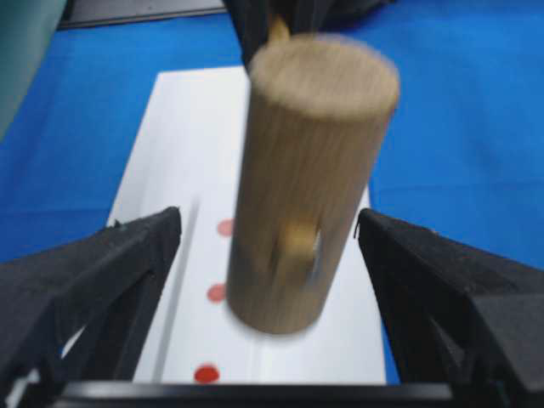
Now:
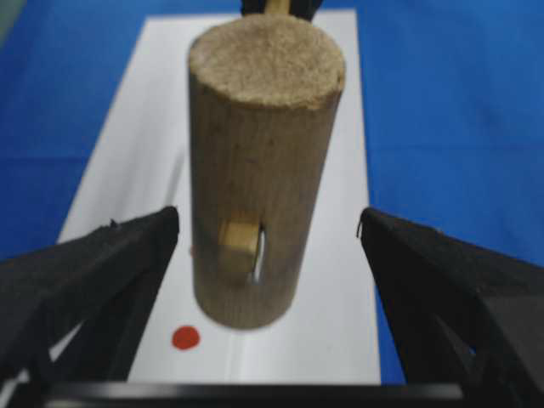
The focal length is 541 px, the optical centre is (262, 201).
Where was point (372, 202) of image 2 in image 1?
hidden
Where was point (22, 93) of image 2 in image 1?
[45, 150]
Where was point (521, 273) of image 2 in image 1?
on the gripper
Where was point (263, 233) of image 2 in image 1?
moved
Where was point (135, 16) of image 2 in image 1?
[147, 73]
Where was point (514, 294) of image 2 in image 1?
on the gripper
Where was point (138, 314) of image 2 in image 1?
on the gripper
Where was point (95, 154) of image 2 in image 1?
[115, 205]
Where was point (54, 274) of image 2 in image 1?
on the gripper
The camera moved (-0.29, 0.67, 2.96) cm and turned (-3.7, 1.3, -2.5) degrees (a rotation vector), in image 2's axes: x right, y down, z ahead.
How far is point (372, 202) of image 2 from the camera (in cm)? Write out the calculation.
Match in image 1: hidden, so can't triangulate
Depth by eye: about 40.9 cm
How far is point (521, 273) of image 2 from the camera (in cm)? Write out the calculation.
Match in image 1: it moves with the camera, so can't triangulate
Depth by eye: about 10.2 cm
